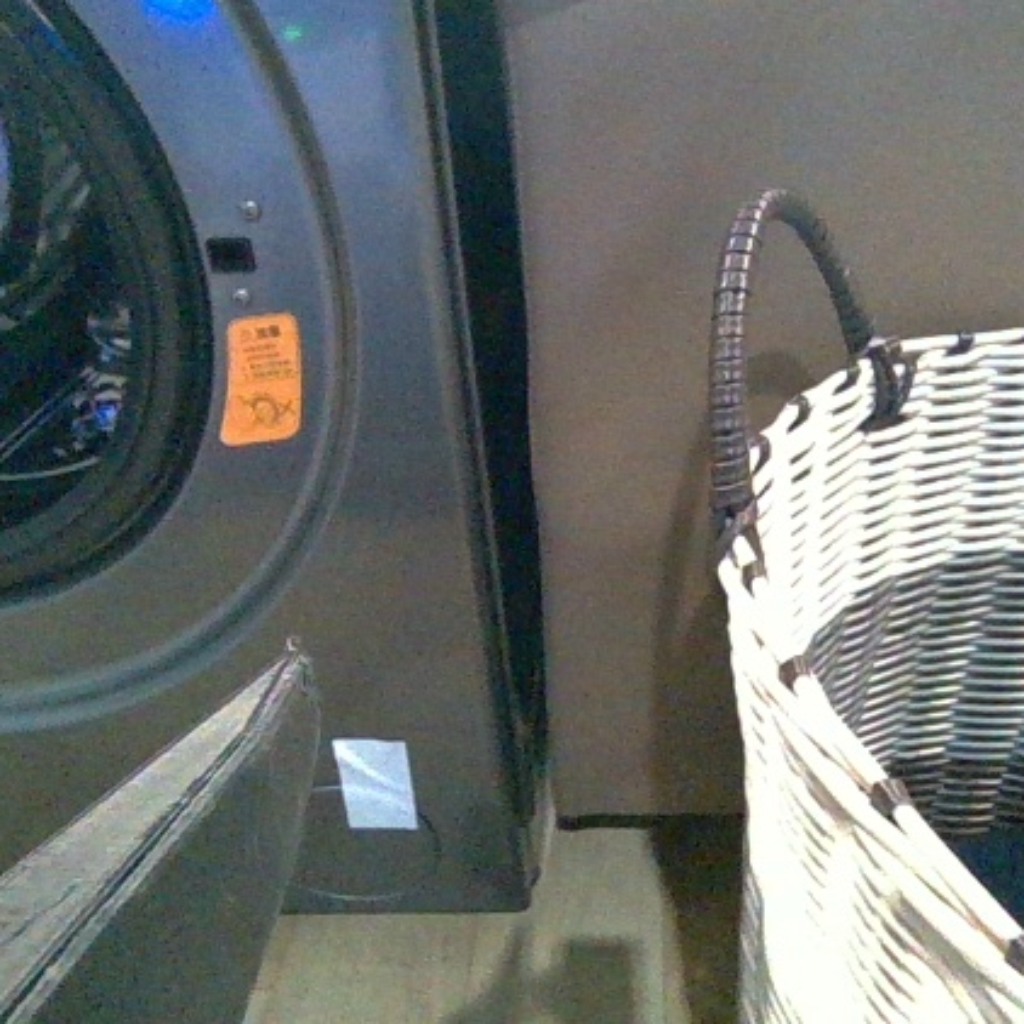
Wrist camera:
Q: When adding a border on one side to centre the woven basket at (957, 520), which side gets the border, right or left?
Options: right | left
A: right
Q: Does the grey metal washing machine at (158, 411) come after or before the image centre in a left-to-right scan?
Options: before | after
A: before
